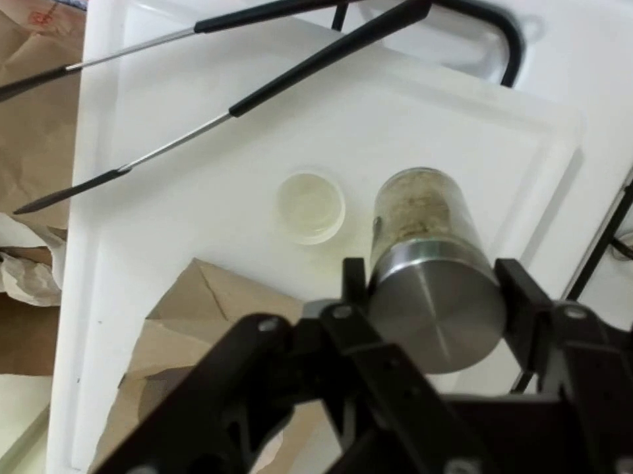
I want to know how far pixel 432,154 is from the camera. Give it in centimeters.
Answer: roughly 28.7 centimeters
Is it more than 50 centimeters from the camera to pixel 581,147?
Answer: no
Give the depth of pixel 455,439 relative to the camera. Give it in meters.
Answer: roughly 0.073 meters
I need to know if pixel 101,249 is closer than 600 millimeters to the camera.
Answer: yes
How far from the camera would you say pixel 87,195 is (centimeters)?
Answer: roughly 31.6 centimeters
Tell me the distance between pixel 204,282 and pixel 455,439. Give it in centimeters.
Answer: roughly 25.4 centimeters
